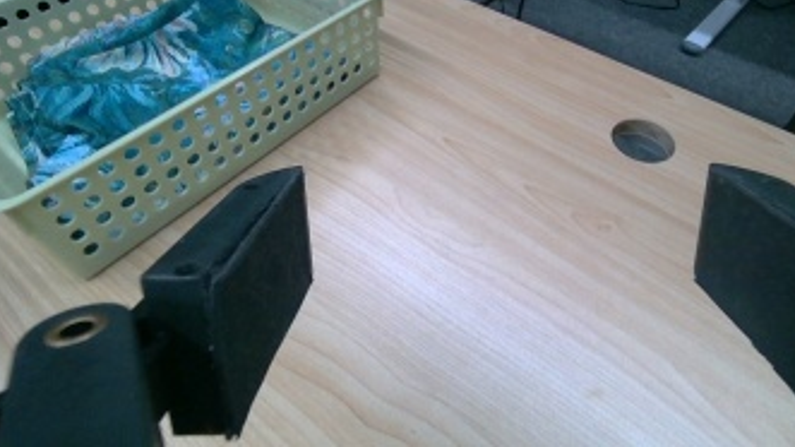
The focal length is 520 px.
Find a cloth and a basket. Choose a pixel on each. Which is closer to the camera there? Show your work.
Cloth: at (126, 75), depth ≈ 40.9 cm
Basket: at (291, 70), depth ≈ 36.6 cm
Depths: 36.6 < 40.9
Answer: basket
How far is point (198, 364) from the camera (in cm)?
6.6
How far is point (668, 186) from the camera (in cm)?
38.3
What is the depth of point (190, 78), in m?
0.430
